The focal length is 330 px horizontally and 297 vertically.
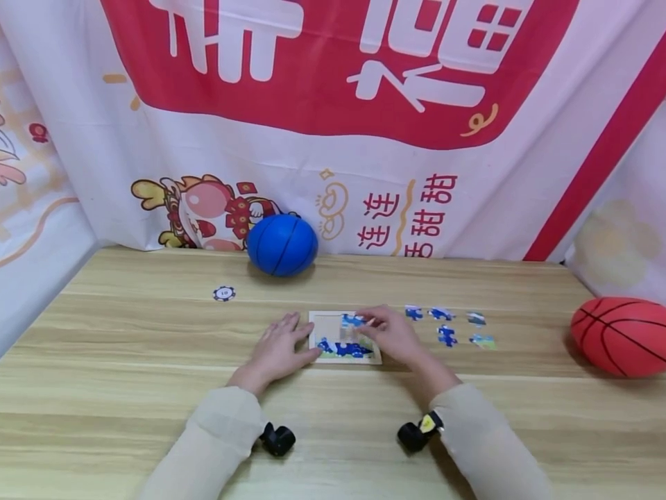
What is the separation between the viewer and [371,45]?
48.9 centimetres

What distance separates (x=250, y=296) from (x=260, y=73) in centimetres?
40.4

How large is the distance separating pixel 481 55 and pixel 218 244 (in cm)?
58.3

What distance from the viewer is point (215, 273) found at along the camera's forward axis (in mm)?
649

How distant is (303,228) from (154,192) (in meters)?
0.314

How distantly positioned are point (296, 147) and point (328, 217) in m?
0.174

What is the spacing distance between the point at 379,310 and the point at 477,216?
343 millimetres

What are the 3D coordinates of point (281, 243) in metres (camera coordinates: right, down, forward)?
(-0.090, -0.013, 0.578)

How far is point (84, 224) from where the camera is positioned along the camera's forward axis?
2.114ft

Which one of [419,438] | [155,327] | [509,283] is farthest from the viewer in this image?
[509,283]

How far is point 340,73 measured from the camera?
508 millimetres

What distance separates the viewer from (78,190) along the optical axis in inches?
22.99

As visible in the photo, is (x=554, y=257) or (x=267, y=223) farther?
(x=554, y=257)

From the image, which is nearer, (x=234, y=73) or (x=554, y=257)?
(x=234, y=73)

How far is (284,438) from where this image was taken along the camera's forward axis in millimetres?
384

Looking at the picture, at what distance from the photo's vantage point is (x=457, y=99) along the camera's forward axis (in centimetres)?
53.9

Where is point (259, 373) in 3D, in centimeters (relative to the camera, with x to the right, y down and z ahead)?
(-9.5, 17.6, 42.1)

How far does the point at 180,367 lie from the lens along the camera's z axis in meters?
0.475

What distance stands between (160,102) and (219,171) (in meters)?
0.149

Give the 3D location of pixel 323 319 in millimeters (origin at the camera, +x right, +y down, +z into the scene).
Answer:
(-17, 130, 562)

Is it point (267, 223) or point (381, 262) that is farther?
point (381, 262)

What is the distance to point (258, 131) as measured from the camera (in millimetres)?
551

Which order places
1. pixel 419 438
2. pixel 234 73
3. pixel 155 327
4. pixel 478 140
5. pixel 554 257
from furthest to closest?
pixel 554 257, pixel 478 140, pixel 155 327, pixel 234 73, pixel 419 438
